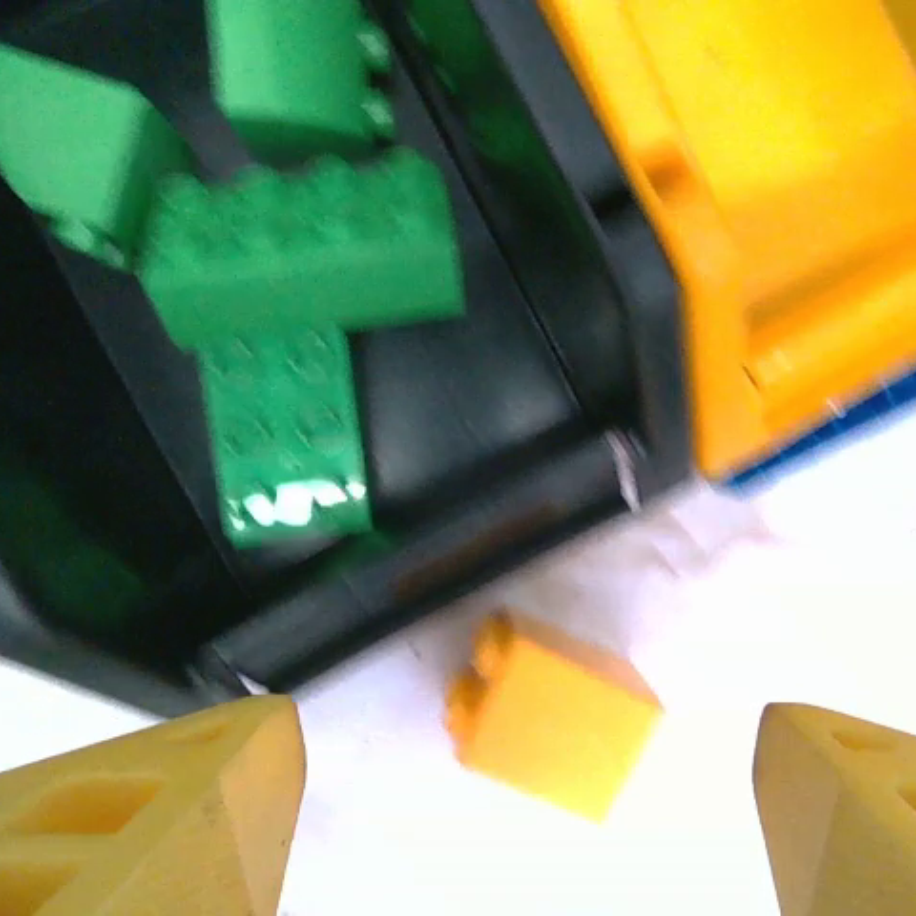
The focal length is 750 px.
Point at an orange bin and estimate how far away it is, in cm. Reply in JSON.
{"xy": [861, 172], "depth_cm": 19.7}
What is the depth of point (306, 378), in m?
0.166
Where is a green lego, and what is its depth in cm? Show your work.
Location: (75, 142)
Edge pixels: (25, 199), (97, 77)
Span in pixels = sqrt((97 - 25)**2 + (199 - 77)**2) = 142 px
Actual span ~ 2.8 cm
Depth = focal length * actual span / span in pixels = 750 * 2.8 / 142 = 14.8 cm
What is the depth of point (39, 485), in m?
0.130
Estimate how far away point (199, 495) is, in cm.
18.6
